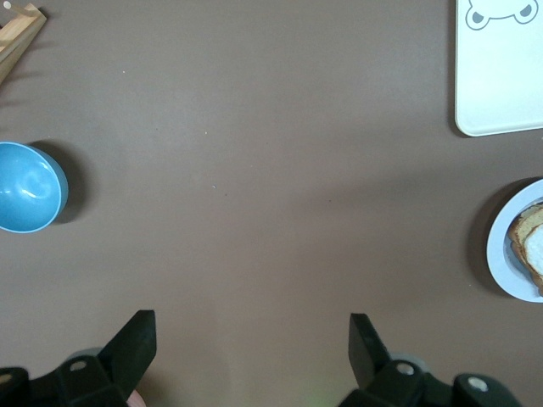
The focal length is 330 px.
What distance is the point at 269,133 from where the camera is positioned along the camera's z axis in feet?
1.687

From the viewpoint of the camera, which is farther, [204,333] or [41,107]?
[204,333]

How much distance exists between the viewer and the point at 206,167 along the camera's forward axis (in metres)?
0.525

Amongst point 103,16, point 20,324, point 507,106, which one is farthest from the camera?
point 20,324

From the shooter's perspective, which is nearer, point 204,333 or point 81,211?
point 81,211

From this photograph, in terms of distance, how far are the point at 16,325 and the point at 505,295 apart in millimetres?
881

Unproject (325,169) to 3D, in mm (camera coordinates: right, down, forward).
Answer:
(82, -61, 529)

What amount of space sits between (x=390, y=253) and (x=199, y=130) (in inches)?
14.89

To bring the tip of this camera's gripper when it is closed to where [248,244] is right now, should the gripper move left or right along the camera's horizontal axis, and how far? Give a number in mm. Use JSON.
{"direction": "left", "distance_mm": 34}

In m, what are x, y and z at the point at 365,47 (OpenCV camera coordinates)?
(0.136, -0.238, 0.487)

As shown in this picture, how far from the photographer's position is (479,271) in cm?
57.7

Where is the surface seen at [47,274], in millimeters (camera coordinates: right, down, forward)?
(-393, 116, 563)

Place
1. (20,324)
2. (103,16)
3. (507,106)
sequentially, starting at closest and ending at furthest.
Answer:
(103,16), (507,106), (20,324)

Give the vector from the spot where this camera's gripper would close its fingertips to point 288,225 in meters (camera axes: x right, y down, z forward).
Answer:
(0.035, -0.032, 0.385)

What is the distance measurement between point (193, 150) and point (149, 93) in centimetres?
10.6

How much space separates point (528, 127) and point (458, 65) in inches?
6.00

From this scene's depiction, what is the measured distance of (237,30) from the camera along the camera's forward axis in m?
0.479

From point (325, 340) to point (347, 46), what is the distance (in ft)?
1.636

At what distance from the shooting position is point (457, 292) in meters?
0.585

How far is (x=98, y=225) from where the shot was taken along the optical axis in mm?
545

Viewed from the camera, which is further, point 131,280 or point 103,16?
point 131,280

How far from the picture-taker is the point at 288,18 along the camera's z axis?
47.6 cm

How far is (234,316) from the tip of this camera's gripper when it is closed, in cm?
44.9

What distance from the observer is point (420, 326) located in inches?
23.60

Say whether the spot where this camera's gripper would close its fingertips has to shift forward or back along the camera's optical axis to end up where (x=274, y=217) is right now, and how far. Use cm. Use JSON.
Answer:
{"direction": "forward", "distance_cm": 38.2}

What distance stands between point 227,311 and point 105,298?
0.216m

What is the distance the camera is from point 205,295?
57.7cm
